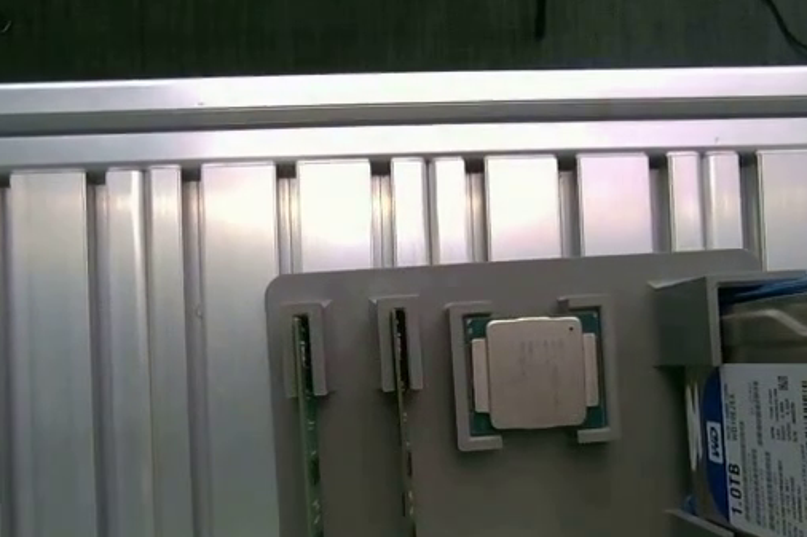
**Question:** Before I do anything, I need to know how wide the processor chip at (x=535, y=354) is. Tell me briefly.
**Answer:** 38 mm, roughly.

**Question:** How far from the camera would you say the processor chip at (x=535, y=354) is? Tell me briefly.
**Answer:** About 244 mm.

